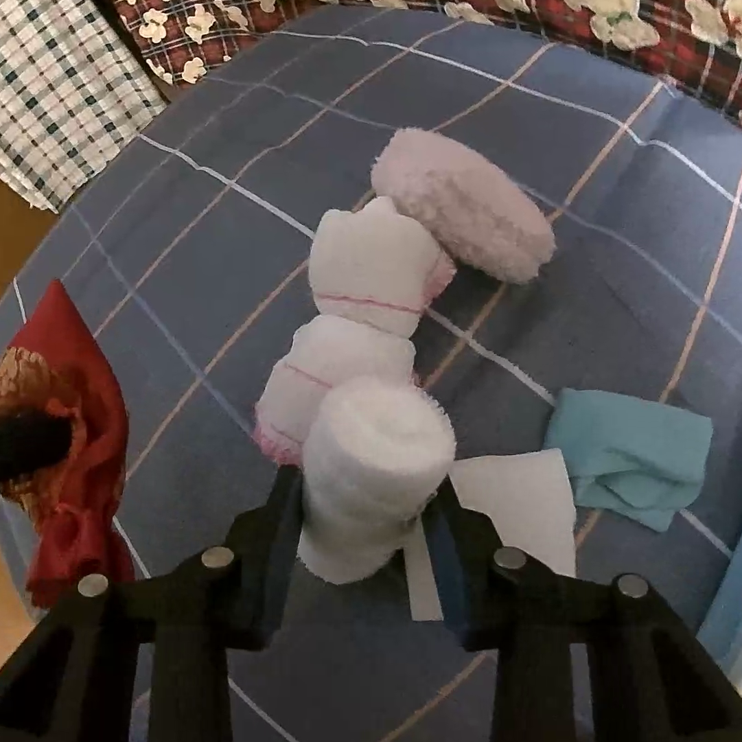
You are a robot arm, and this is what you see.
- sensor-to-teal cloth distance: 5.1 inches
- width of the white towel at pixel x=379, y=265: 1.8 inches
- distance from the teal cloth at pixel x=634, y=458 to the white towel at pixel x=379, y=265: 4.6 inches
